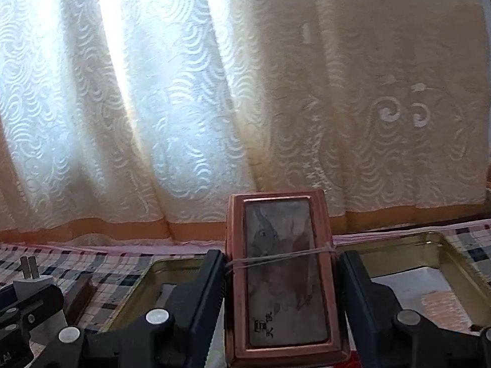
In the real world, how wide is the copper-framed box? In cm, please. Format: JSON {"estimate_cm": 4}
